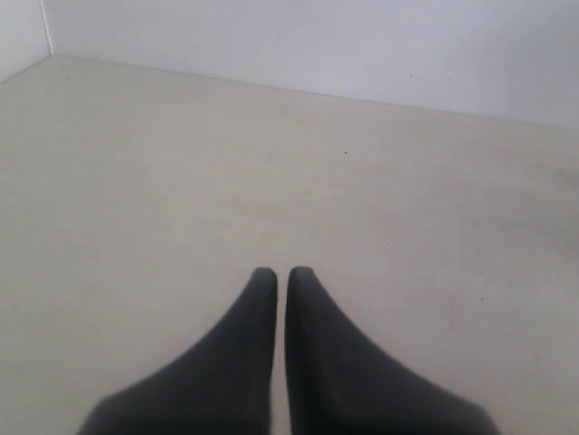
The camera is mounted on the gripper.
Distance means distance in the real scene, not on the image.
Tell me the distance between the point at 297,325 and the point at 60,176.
about 42.1 cm
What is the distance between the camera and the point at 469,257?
about 39.4 cm
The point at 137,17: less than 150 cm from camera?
yes
